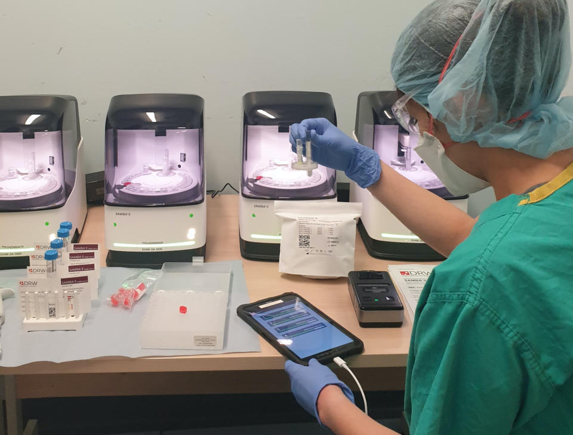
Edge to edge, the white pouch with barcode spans 0.5 ft.
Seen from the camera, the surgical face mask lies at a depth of 4.1 ft.
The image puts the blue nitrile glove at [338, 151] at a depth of 4.9 ft.
